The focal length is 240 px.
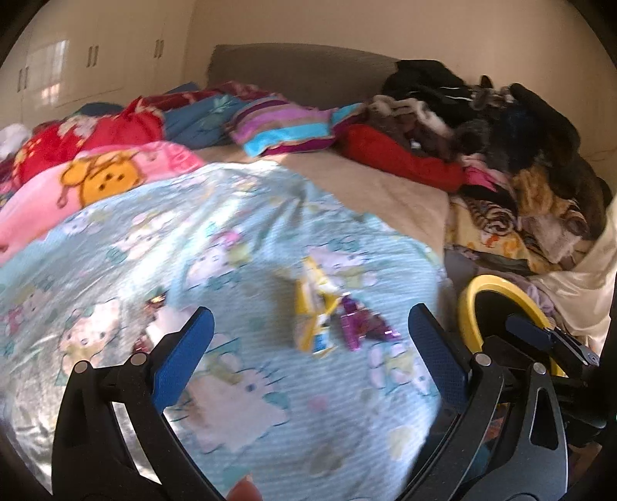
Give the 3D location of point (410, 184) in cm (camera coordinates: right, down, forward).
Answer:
(35.8, -21.3, 75.5)

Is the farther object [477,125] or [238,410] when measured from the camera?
[477,125]

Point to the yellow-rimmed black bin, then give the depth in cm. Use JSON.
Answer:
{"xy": [497, 308], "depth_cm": 33.9}

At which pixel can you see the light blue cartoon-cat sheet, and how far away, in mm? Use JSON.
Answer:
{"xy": [239, 269], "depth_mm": 296}

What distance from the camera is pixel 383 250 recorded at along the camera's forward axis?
14.31 inches

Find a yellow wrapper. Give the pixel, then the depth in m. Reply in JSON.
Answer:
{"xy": [313, 313], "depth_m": 0.213}

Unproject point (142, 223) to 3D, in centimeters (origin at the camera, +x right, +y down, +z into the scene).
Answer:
(-26.7, -3.5, 31.5)

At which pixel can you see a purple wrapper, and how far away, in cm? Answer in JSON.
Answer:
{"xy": [360, 326], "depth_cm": 23.1}

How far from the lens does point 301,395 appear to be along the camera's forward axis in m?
0.18

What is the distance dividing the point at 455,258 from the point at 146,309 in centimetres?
96.0

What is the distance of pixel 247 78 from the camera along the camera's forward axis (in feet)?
4.88

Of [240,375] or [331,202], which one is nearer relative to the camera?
[240,375]

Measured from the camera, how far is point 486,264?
76.6 cm

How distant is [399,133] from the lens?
798 mm

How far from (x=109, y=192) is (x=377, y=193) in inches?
25.33

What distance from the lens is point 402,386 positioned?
0.645ft

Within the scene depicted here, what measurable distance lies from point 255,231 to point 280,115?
51.5 cm

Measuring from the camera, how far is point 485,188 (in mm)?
729

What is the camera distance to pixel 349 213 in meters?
0.47

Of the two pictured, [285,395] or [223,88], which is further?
[223,88]

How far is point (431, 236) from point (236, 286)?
0.43 m
